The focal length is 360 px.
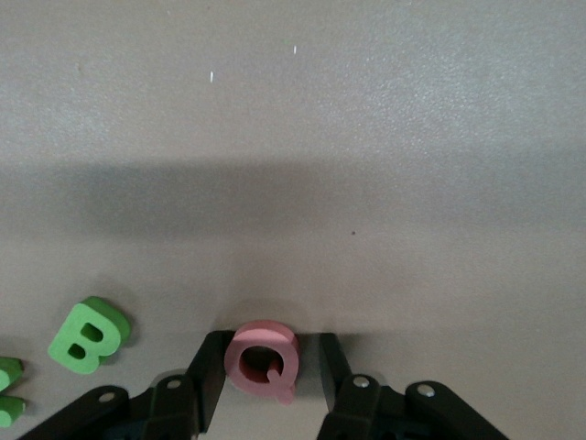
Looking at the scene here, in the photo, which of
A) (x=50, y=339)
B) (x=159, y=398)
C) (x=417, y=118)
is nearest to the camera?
(x=159, y=398)

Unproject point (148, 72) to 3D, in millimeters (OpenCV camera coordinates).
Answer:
(-56, -56, 134)

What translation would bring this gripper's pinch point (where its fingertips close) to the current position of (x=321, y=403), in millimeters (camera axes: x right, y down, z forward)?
(23, 22, -5)

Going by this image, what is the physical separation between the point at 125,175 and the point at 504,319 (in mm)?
167

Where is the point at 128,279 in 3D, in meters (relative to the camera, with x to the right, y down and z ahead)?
(-0.071, 0.025, 0.151)

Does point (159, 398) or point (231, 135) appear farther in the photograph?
point (231, 135)

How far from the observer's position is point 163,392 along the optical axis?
110mm

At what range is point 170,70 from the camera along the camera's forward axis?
13.3cm

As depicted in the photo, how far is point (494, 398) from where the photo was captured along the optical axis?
0.155m

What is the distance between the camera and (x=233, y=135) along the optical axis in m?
0.137

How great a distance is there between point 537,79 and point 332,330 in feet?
0.409

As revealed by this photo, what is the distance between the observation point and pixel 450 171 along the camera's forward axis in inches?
5.37

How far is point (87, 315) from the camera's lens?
0.147 meters

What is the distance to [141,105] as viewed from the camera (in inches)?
5.37

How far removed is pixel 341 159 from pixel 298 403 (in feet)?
0.361

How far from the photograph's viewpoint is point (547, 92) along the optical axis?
0.129m

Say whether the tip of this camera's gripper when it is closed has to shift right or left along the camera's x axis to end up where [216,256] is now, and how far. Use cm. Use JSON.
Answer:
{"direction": "left", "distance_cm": 2.2}

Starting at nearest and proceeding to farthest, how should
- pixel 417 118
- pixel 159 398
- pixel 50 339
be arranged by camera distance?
pixel 159 398 < pixel 417 118 < pixel 50 339

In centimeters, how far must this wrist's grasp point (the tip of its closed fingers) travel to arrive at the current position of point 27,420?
12.2

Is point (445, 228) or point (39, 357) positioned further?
point (39, 357)

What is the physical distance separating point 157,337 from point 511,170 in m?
0.162

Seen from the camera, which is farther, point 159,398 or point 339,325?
point 339,325

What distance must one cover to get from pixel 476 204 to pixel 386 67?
0.208ft

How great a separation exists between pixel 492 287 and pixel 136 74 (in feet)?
0.539

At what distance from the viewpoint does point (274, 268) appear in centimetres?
14.7

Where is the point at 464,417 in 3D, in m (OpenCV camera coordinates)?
(0.046, 0.053, 0.095)

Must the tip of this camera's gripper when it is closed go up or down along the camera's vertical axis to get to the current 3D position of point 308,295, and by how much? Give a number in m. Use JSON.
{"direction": "up", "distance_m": 0.029}
